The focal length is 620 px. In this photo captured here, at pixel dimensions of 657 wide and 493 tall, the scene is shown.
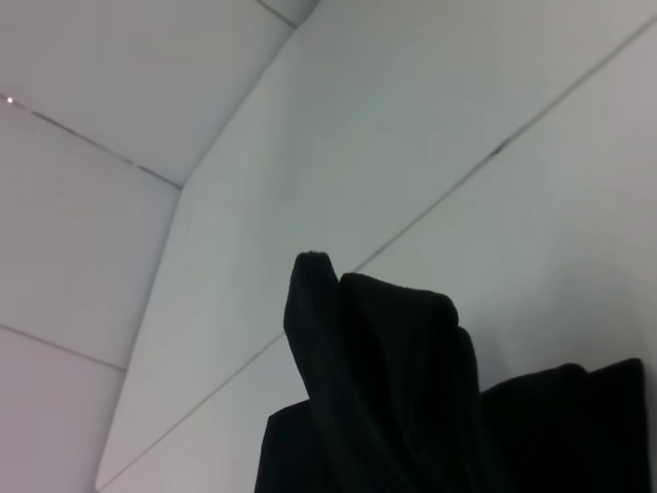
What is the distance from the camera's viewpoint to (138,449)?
28.83 inches

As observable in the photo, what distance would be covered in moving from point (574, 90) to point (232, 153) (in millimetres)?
709

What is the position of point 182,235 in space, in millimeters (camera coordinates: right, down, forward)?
(-254, -21, 1040)

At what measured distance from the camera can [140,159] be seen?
3.820 feet

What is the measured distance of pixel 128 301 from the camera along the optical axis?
1.021 m

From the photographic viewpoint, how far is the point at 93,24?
38.17 inches

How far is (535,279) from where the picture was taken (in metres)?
0.298

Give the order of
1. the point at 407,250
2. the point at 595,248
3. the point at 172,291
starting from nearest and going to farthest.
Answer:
the point at 595,248, the point at 407,250, the point at 172,291

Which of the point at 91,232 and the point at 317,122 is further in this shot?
the point at 91,232

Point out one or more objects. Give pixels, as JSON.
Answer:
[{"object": "shirt", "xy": [400, 381]}]

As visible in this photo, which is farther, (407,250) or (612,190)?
(407,250)

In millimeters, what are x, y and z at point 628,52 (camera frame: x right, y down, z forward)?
(148, -98, 315)

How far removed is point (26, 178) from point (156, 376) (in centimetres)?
44.6

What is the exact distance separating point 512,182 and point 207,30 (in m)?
0.756

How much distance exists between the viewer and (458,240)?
36.6 centimetres

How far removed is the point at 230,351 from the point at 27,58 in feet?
2.288

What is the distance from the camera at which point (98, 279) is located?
100.6 centimetres

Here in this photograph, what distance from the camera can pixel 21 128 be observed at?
41.72 inches
